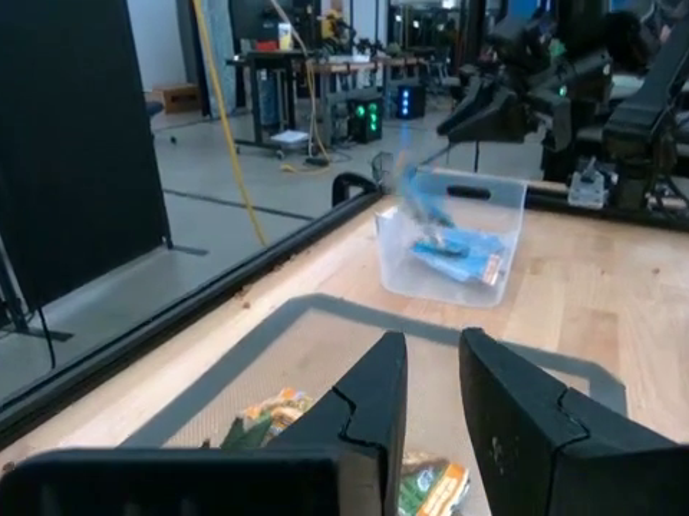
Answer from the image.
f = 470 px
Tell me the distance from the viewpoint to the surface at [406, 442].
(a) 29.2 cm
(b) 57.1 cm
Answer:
a
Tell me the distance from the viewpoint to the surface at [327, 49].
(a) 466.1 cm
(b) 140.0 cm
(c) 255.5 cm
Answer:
a
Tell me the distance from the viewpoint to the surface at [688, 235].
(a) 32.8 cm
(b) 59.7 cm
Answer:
b
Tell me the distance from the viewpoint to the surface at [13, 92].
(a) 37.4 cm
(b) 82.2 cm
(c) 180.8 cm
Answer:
c
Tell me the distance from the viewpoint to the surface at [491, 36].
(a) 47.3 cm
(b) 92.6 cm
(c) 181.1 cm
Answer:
a
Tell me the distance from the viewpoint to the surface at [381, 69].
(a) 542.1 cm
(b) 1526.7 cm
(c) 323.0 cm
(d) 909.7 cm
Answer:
a
